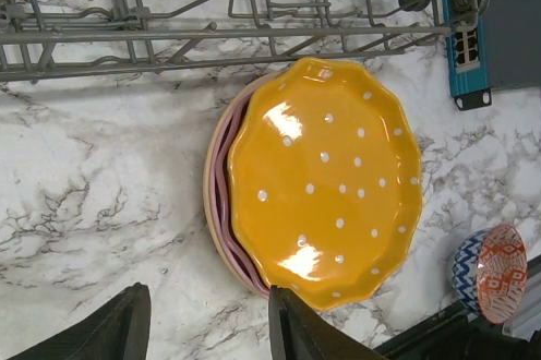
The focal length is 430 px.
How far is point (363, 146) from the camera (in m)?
0.366
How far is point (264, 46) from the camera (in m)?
0.370
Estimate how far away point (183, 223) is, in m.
0.337
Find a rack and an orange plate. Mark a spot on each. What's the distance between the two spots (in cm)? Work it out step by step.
Rack: pixel (14, 42), depth ≈ 21.9 cm
Orange plate: pixel (325, 162), depth ≈ 34.7 cm
Difference across the image ≈ 19.3 cm
Depth difference = 34.7 - 21.9 = 12.8 cm
Distance = √(difference across the image² + depth difference²) = √(19.3² + 12.8²) = 23.2 cm
